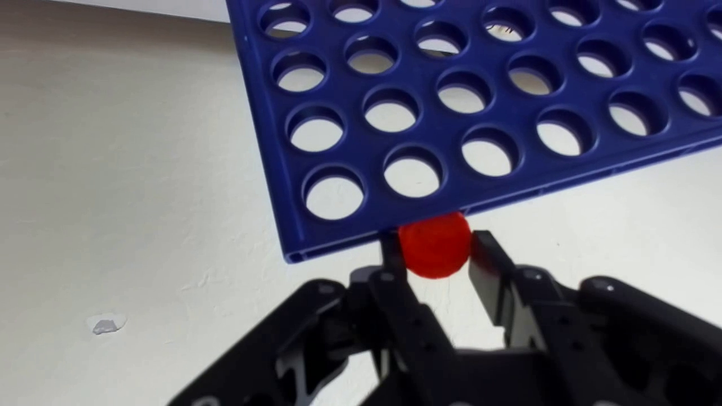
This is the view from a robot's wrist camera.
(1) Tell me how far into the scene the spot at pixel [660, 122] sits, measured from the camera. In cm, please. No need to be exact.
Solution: 18 cm
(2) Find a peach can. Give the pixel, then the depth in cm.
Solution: I don't see any peach can in this image.
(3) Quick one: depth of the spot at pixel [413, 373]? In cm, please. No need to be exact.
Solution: 8 cm
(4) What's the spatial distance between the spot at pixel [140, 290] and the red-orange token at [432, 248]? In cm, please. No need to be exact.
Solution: 21 cm
